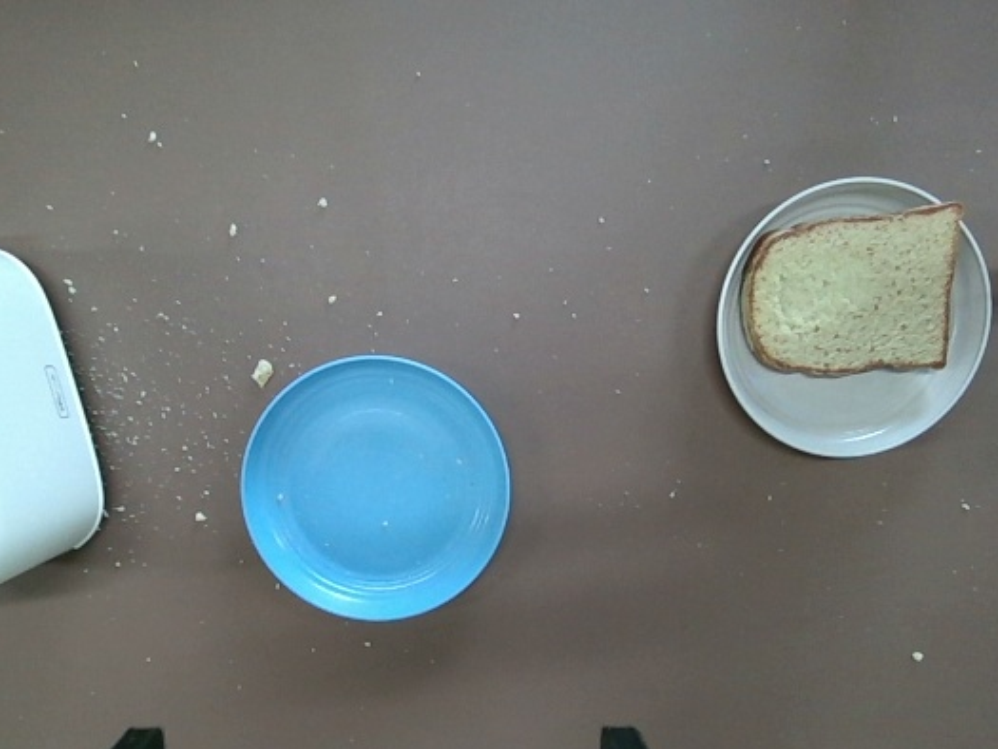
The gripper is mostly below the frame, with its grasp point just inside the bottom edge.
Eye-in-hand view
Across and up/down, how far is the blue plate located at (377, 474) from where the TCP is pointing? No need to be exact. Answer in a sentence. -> To face the blue plate head-on, the hand should translate 3 cm left and 2 cm up.
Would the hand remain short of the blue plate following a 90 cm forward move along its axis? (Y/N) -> N
